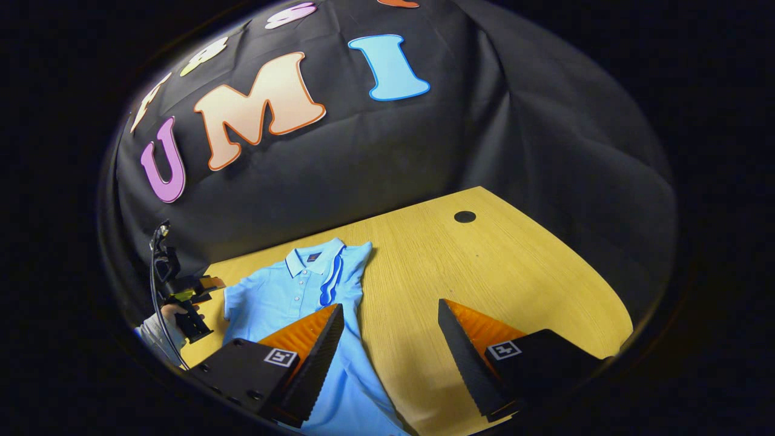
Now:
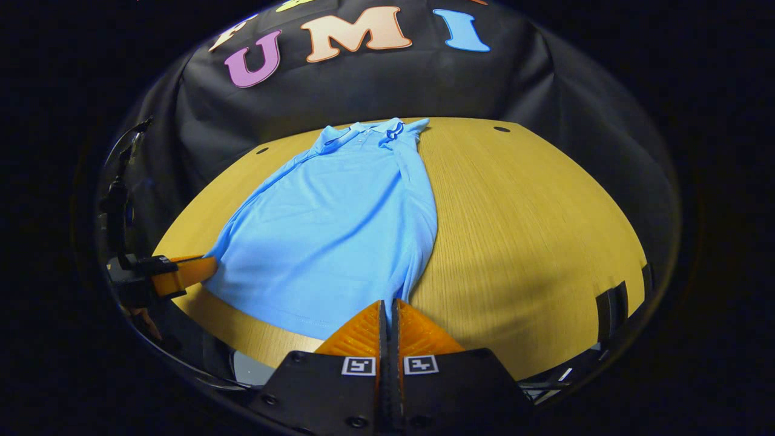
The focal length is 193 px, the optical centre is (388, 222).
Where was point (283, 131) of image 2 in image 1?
[225, 254]
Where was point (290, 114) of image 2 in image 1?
[224, 237]
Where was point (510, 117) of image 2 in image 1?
[469, 182]
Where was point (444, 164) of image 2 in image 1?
[401, 353]
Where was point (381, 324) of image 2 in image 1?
on the gripper
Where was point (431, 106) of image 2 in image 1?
[373, 202]
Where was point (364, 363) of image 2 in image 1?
on the gripper
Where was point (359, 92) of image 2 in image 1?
[283, 204]
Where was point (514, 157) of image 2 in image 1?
[495, 294]
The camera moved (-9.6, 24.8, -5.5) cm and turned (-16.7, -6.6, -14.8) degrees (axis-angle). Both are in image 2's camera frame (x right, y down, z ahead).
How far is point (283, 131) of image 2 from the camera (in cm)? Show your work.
Match in image 1: (225, 254)
Lens distortion: too large to triangulate
Depth ≈ 61.8 cm
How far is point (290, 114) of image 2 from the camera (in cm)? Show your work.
Match in image 1: (224, 237)
Lens distortion: too large to triangulate
Depth ≈ 56.6 cm
